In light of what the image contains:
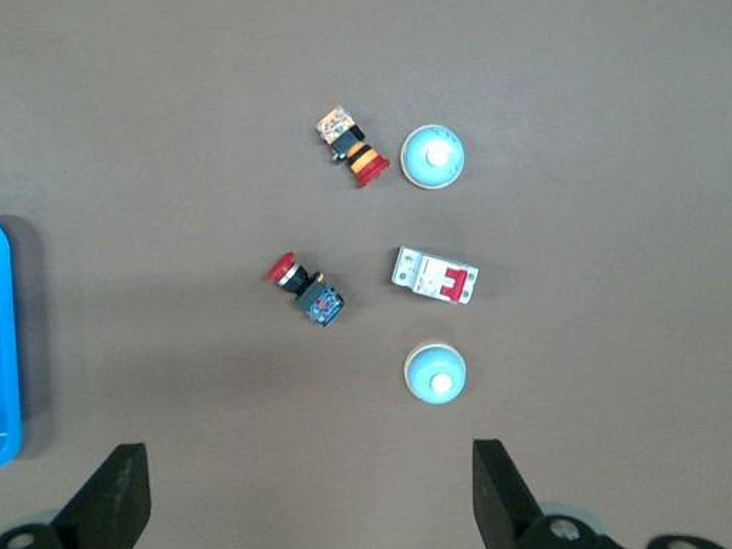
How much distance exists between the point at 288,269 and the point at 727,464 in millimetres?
532

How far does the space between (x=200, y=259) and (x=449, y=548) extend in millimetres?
424

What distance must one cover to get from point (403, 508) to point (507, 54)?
1.635 feet

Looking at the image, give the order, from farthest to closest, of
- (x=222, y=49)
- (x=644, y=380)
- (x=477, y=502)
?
(x=644, y=380) > (x=222, y=49) > (x=477, y=502)

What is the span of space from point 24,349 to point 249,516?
30.4 cm

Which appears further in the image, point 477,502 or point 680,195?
point 680,195

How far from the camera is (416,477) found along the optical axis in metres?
0.617

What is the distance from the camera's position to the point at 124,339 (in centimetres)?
57.7

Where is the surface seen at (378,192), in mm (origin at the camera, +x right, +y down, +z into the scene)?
(12, -85, 568)

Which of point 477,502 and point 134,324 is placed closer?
point 477,502

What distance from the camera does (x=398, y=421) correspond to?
606 millimetres

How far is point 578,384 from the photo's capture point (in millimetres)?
609

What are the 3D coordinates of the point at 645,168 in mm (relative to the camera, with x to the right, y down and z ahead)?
(291, -111, 576)

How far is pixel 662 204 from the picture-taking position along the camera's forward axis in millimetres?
583

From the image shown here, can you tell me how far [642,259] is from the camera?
591 mm

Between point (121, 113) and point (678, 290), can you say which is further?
point (678, 290)

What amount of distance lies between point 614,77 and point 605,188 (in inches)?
4.45

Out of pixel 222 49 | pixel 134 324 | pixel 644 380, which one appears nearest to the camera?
pixel 222 49

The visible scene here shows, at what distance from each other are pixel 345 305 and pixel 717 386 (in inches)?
16.40

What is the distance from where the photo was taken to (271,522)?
61.7cm

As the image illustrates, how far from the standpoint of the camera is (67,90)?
536 millimetres

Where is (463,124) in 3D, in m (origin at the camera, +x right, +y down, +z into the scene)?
(0.099, -0.154, 0.561)

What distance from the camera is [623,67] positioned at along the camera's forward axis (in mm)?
559
